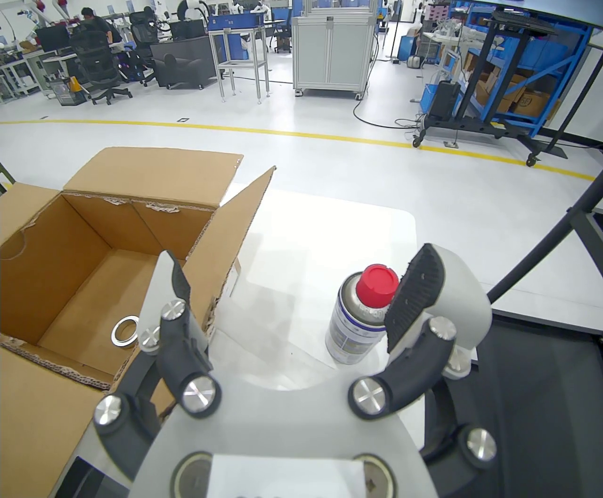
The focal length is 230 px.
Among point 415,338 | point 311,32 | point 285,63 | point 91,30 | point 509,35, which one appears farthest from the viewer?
point 285,63

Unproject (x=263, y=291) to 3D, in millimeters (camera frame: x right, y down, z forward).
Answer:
(-55, 93, 412)

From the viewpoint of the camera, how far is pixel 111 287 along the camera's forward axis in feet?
1.362

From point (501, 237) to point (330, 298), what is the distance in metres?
1.368

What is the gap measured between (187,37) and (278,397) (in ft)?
15.340

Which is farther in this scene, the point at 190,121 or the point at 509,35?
the point at 190,121

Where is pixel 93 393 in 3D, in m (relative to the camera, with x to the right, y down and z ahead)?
(-0.166, 0.128, 0.175)

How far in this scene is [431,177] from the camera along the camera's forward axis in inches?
63.76

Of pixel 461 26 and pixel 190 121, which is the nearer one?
pixel 461 26

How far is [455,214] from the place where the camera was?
1338mm

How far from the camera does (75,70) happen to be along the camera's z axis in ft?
10.510

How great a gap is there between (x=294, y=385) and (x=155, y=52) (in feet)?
16.008

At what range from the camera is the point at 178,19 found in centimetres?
320.9

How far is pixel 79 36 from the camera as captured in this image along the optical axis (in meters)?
2.798

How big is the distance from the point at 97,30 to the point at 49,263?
472.7 cm

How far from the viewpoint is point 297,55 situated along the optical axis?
2.550 meters

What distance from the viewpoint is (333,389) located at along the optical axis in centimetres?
6.0
